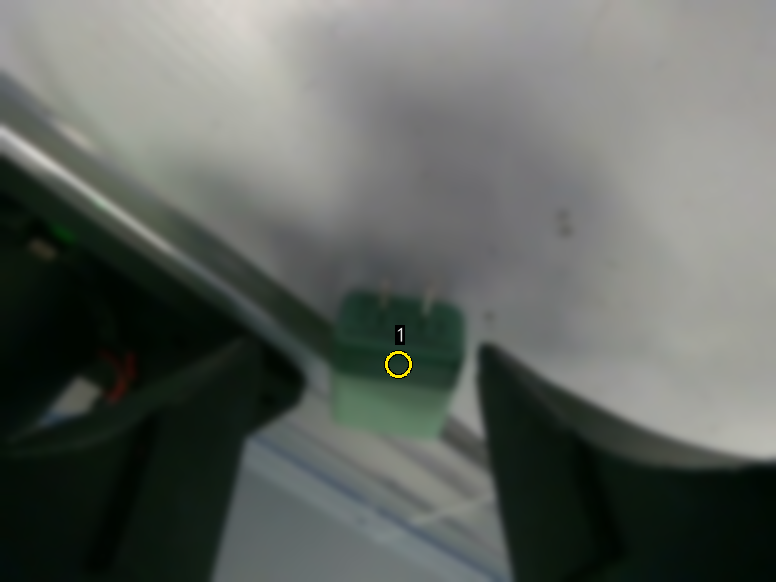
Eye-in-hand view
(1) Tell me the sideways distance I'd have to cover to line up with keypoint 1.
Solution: 0.4 inches right.
